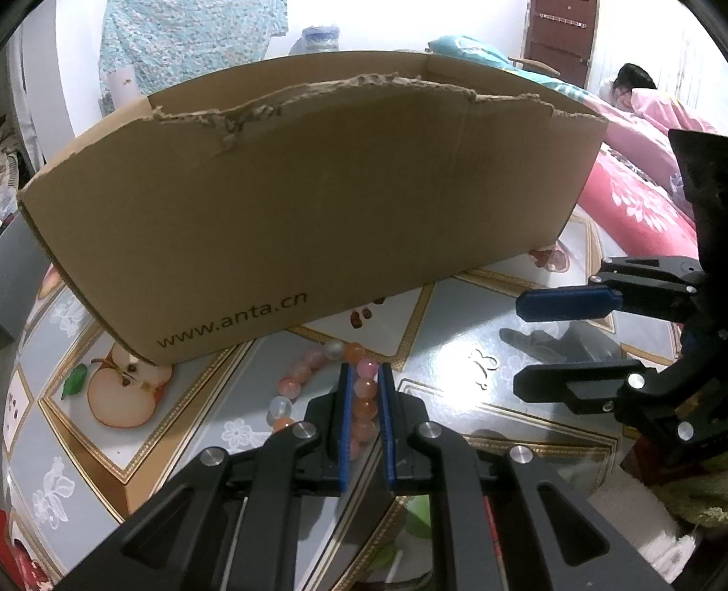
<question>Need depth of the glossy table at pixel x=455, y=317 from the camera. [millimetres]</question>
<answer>The distance from the camera to the glossy table at pixel x=455, y=317 is 151 millimetres.</answer>
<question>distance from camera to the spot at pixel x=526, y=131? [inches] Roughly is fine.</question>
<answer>In camera coordinates, the spot at pixel x=526, y=131 has a depth of 4 inches.</answer>
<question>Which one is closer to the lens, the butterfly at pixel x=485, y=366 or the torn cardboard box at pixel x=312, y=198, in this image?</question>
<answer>Depth-wise, of the butterfly at pixel x=485, y=366 and the torn cardboard box at pixel x=312, y=198, the nearer is the torn cardboard box.</answer>
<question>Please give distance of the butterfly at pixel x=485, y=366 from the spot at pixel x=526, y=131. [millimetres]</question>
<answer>distance from the butterfly at pixel x=485, y=366 to the spot at pixel x=526, y=131 is roughly 114 millimetres</answer>
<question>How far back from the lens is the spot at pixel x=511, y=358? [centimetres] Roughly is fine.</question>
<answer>The camera sees the spot at pixel x=511, y=358 at a depth of 13 centimetres.</answer>
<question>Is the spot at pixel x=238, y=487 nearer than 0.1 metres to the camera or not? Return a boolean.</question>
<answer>true</answer>
